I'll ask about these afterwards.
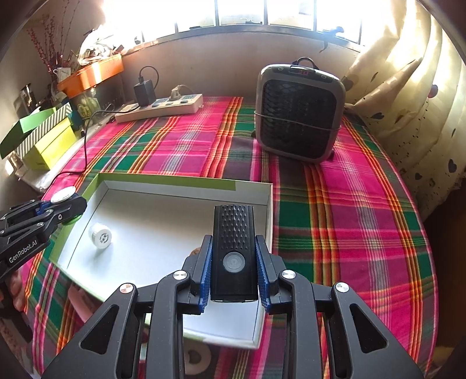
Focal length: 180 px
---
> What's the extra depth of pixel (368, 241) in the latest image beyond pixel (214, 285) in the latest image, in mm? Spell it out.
sixty-eight millimetres
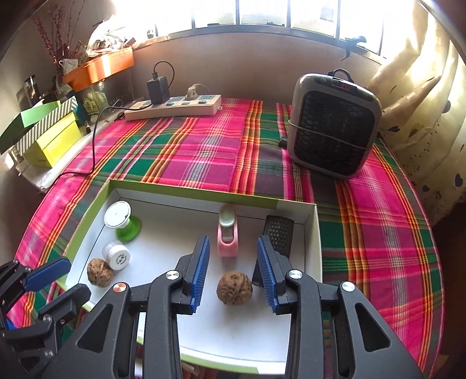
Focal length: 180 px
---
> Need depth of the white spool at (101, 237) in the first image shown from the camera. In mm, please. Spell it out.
one hundred fifty-eight millimetres
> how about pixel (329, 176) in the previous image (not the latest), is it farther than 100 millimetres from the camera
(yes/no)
yes
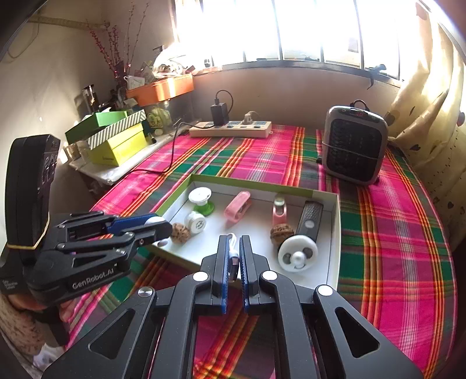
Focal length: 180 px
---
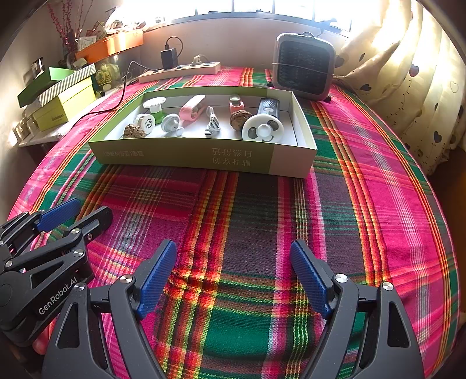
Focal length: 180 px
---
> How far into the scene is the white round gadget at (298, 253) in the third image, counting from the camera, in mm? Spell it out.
one hundred seventy-four millimetres
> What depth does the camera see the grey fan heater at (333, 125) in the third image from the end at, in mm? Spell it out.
one hundred seventy-six millimetres
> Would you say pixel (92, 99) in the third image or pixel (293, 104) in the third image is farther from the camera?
pixel (92, 99) in the third image
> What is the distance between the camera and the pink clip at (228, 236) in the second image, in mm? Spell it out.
one hundred fifty-five millimetres
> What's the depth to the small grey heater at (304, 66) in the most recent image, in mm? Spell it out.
two hundred forty-one millimetres
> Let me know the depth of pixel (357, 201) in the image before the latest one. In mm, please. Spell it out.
two hundred forty-four millimetres
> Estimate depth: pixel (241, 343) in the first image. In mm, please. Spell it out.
one hundred seven millimetres
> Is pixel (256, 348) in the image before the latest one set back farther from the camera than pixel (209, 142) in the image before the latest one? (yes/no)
no
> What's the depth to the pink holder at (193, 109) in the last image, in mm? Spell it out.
two hundred eight millimetres
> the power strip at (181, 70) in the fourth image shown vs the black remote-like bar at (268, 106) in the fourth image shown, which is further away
the power strip
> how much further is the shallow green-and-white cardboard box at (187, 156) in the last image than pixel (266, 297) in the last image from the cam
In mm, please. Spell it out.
fifty-six millimetres
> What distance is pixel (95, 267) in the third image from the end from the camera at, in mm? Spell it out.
one hundred twenty-two millimetres
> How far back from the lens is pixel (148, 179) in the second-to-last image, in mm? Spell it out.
three hundred eighty-five millimetres
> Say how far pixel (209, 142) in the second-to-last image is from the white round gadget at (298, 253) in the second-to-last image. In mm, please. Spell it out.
four hundred five millimetres
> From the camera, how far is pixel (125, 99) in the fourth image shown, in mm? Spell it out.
three hundred thirty millimetres
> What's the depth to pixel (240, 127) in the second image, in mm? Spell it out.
three hundred twenty-one millimetres
